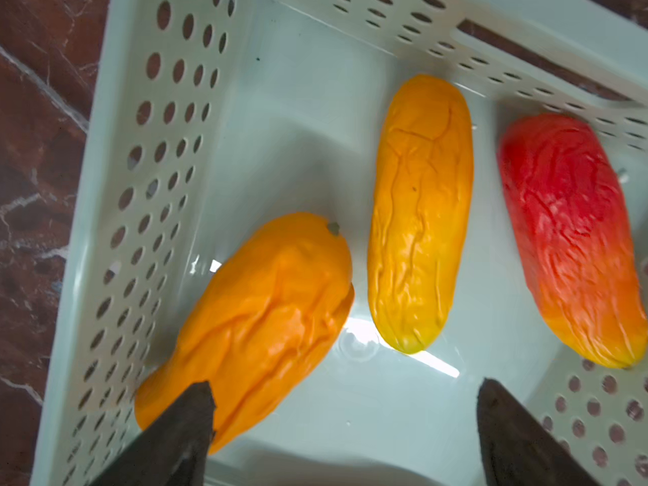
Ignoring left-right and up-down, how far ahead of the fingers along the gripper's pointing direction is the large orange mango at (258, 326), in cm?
5 centimetres
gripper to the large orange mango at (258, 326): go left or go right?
left
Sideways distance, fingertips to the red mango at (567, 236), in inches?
right by 4 inches
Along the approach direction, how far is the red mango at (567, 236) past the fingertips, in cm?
6 centimetres
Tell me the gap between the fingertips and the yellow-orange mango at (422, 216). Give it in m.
0.08 metres
